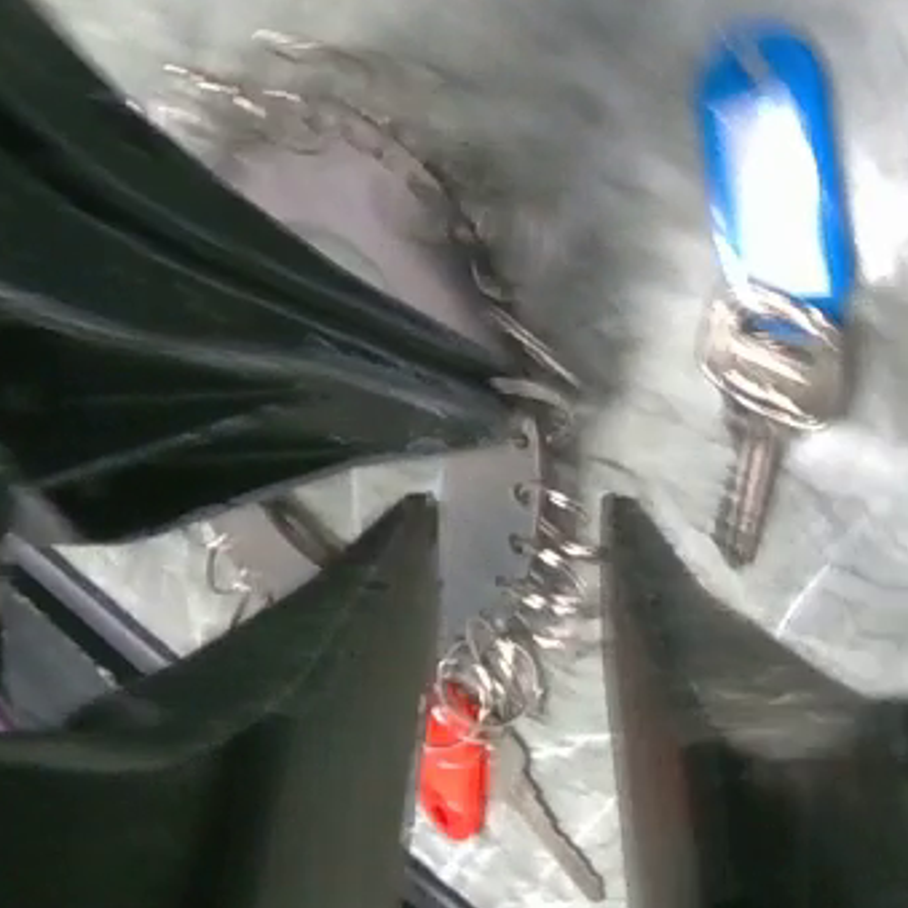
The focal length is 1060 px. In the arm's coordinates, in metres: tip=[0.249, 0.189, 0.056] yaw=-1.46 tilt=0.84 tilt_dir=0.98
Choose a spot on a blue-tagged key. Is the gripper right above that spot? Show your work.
Blue-tagged key: at (775, 354)
Going straight down, the gripper lands at: (721, 410)
Error right in the picture ≈ 0.009 m
Error up in the picture ≈ 0.013 m
Picture right, in the arm's axes = (cos(yaw), sin(yaw)) = (cos(-1.46), sin(-1.46)) = (0.111, -0.994)
Picture up, in the arm's axes = (-sin(yaw), cos(yaw)) = (0.994, 0.111)
Move = error right × picture right + error up × picture up = 0.009 × (0.111, -0.994) + 0.013 × (0.994, 0.111) = (0.014, -0.008) m
Goal = tip + move = (0.249, 0.189) + (0.014, -0.008) = (0.263, 0.181) m
Distance to move = √(0.014² + (-0.008)²) = 0.016 m
Lined up (within 0.02 m)? 0.016 < 0.02, so yes
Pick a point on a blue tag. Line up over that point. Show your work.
Blue tag: at (762, 97)
Going straight down, the gripper lands at: (721, 410)
Error right in the picture ≈ 0.005 m
Error up in the picture ≈ 0.054 m
Picture right, in the arm's axes = (cos(yaw), sin(yaw)) = (cos(-1.46), sin(-1.46)) = (0.111, -0.994)
Picture up, in the arm's axes = (-sin(yaw), cos(yaw)) = (0.994, 0.111)
Move = error right × picture right + error up × picture up = 0.005 × (0.111, -0.994) + 0.054 × (0.994, 0.111) = (0.054, 0.001) m
Goal = tip + move = (0.249, 0.189) + (0.054, 0.001) = (0.303, 0.190) m
Distance to move = √(0.054² + 0.001²) = 0.054 m
Lined up to begin with (within 0.02 m)? 0.054 ≥ 0.02, so no
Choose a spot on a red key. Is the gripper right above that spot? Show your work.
Red key: at (454, 756)
Going straight down, the gripper lands at: (721, 410)
Error right in the picture ≈ -0.068 m
Error up in the picture ≈ -0.110 m
Picture right, in the arm's axes = (cos(yaw), sin(yaw)) = (cos(-1.46), sin(-1.46)) = (0.111, -0.994)
Picture up, in the arm's axes = (-sin(yaw), cos(yaw)) = (0.994, 0.111)
Move = error right × picture right + error up × picture up = -0.068 × (0.111, -0.994) + (-0.110) × (0.994, 0.111) = (-0.117, 0.055) m
Goal = tip + move = (0.249, 0.189) + (-0.117, 0.055) = (0.132, 0.244) m
Distance to move = √((-0.117)² + 0.055²) = 0.129 m
Lined up (within 0.02 m)? 0.129 ≥ 0.02, so no
